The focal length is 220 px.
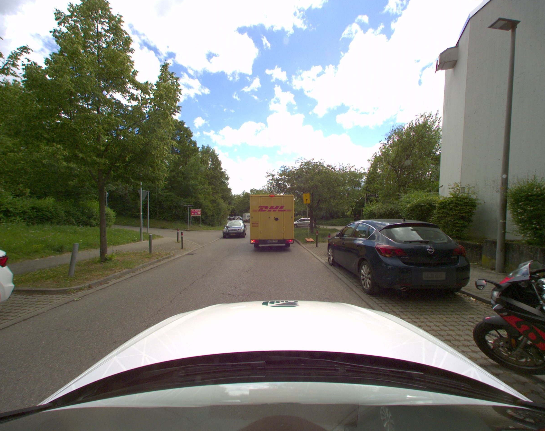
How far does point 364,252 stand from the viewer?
4.32 m

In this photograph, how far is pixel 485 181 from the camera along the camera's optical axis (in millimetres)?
7255

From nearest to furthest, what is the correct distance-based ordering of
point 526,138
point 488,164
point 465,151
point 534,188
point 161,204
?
1. point 534,188
2. point 526,138
3. point 488,164
4. point 465,151
5. point 161,204

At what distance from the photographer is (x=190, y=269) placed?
22.1ft

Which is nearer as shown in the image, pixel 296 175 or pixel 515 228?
pixel 515 228

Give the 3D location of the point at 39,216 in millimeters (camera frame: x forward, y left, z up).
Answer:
(11328, 11732, -45)

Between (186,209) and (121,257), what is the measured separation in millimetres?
20043

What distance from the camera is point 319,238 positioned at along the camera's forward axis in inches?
545

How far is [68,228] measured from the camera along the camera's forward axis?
440 inches

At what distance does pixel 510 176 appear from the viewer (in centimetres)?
652

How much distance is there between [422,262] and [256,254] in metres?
6.44

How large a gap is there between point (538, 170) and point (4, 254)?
11748 mm

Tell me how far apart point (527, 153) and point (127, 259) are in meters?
12.4

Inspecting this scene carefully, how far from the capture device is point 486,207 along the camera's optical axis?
7.16 metres

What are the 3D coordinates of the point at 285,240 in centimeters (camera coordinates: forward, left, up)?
(1014, -64, -113)

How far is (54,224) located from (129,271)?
9638 millimetres

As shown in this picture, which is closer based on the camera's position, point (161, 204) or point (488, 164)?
point (488, 164)

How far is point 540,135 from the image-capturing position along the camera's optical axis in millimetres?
5837

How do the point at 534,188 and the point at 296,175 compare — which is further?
the point at 296,175

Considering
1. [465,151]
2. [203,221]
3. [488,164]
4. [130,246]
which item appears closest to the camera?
[488,164]

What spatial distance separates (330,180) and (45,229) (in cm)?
1662

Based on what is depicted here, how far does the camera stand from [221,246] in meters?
12.1

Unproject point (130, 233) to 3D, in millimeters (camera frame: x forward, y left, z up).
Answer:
(14194, 9009, -1104)
